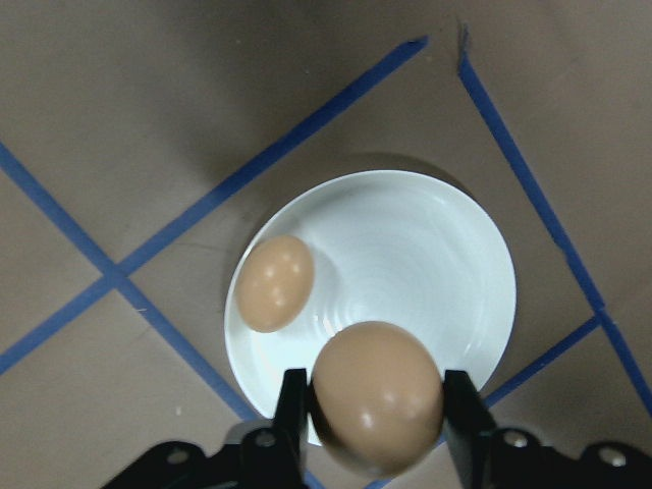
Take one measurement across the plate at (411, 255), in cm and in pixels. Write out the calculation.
Actual size ~ 18.2 cm
Edge pixels: (226, 307), (512, 267)
Size in the image = sqrt((512 - 226)**2 + (307 - 267)**2) = 289 px
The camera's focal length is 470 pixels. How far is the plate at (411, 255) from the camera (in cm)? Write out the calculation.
Depth = focal length * actual size / size in the image = 470 * 18.2 / 289 = 29.6 cm
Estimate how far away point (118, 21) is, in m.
0.249
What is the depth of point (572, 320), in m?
0.339
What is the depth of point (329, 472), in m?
0.337
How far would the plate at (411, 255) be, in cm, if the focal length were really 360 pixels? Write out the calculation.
Depth = focal length * actual size / size in the image = 360 * 18.2 / 289 = 22.7 cm
